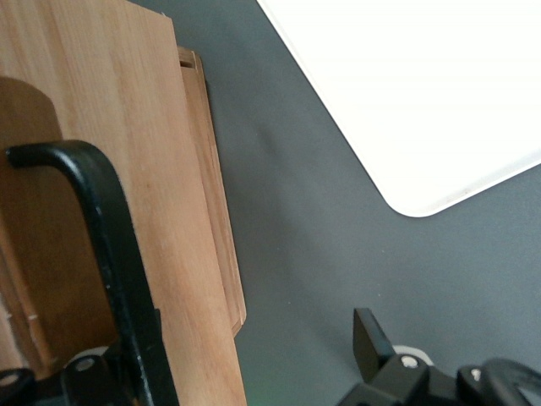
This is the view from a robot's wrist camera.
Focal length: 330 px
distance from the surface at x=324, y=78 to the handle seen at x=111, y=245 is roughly 0.286 m
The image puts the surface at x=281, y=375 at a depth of 0.465 m.
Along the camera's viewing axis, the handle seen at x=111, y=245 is 0.101 m out.
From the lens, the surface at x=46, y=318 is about 0.122 m away.
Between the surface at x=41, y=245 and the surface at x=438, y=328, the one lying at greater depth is the surface at x=438, y=328.
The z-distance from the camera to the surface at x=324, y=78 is 0.329 m.
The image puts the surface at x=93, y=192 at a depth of 0.099 m.
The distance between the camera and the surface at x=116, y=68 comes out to 0.166 m.
